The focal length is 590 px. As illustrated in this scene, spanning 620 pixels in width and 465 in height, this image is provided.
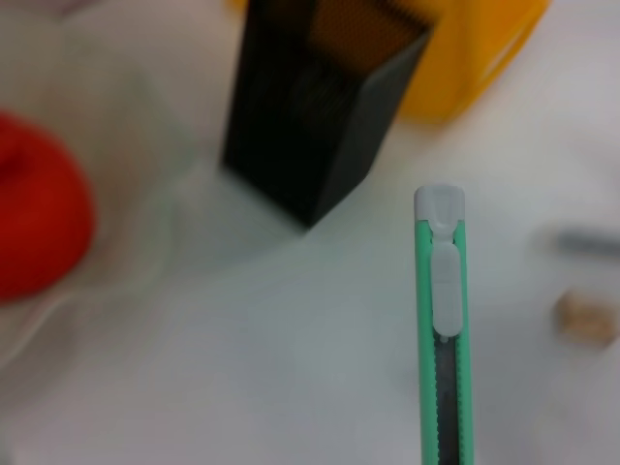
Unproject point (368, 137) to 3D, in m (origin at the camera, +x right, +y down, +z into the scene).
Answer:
(0.036, -0.054, 0.327)

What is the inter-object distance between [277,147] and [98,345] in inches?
5.36

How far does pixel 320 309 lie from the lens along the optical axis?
1.045 ft

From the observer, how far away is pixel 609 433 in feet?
1.03

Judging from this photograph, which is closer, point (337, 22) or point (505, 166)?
point (337, 22)

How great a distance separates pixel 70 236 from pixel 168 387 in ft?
0.27

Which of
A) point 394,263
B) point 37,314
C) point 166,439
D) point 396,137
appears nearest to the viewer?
point 37,314

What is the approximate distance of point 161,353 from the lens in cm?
28.4

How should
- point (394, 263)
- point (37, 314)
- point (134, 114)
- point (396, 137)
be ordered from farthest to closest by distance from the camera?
1. point (396, 137)
2. point (394, 263)
3. point (134, 114)
4. point (37, 314)

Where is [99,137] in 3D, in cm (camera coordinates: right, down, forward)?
(-11.1, -5.3, 32.3)

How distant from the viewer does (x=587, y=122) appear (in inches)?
19.03

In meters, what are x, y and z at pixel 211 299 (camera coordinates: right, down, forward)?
(-0.048, 0.034, 0.308)

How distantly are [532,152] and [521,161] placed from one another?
1.6 cm

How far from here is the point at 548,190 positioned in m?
0.42

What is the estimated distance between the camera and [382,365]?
0.31 meters

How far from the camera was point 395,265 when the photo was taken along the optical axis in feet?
1.15

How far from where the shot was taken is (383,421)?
28.8 cm

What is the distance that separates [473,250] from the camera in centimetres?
37.1

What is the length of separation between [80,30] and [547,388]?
1.235 feet

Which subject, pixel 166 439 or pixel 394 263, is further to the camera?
pixel 394 263

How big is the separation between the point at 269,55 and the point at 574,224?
0.25m
